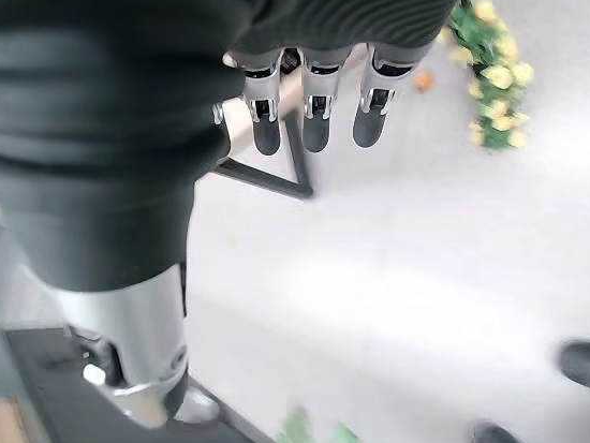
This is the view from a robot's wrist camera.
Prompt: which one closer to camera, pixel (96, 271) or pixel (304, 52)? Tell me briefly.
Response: Pixel (96, 271) is closest.

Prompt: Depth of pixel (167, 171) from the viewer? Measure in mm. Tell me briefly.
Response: 60mm from the camera.

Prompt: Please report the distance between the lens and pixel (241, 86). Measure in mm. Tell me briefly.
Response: 76mm, roughly.

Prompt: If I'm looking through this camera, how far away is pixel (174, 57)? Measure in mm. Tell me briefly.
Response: Roughly 51mm.

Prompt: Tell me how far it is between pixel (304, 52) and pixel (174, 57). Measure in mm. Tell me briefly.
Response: I'd say 106mm.

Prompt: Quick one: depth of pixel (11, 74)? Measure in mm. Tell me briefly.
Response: Close to 44mm.

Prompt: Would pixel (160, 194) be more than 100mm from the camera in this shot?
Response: No.

